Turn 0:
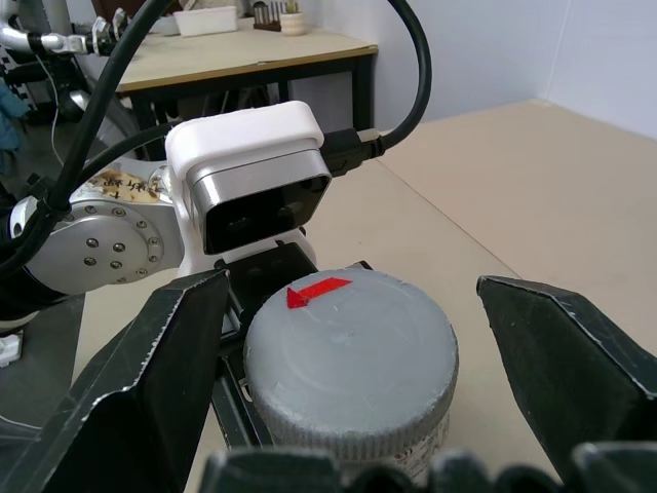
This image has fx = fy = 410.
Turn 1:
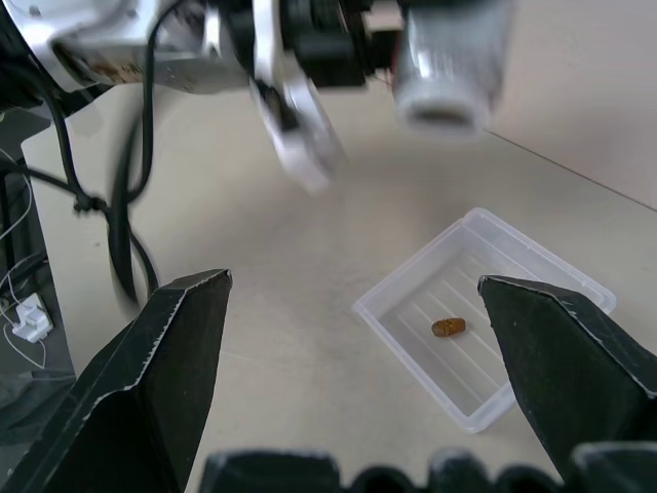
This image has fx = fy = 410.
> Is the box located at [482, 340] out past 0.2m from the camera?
yes
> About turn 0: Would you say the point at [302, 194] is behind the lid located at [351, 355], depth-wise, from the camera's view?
yes
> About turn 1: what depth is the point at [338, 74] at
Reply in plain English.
Seen from the camera, the point at [338, 74] lies at a depth of 0.203m.
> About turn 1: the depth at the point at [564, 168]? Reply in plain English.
From where the picture was taken, the point at [564, 168] is about 0.302m away.
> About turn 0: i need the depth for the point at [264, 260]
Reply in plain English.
The z-distance from the camera to the point at [264, 260] is 0.167m.
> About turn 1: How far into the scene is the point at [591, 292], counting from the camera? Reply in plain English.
The camera sees the point at [591, 292] at a depth of 0.241m.
